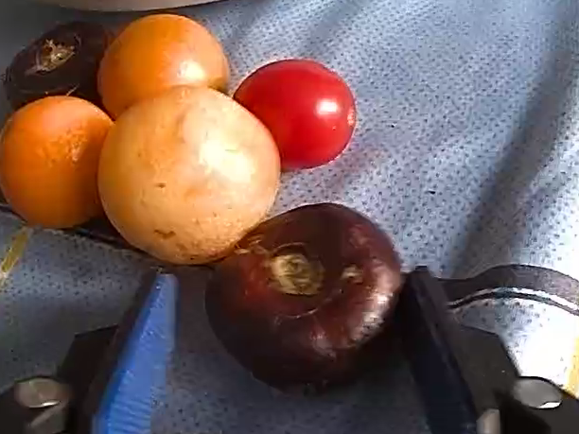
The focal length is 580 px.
Looking at the picture, what's the actual width of the round chestnut at (305, 295)?

0.040 m

Say which is more distant from the camera: the round chestnut at (305, 295) or the red fruit at (299, 99).

The red fruit is more distant.

